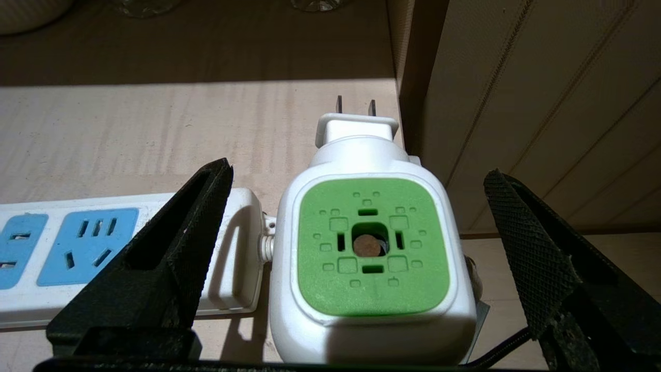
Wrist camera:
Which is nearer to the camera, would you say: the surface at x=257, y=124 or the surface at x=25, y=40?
The surface at x=257, y=124
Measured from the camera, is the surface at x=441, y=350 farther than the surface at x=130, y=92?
No
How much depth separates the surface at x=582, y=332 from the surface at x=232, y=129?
16.4cm
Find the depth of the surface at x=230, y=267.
15.0cm
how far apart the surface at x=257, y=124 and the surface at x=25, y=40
24.4cm
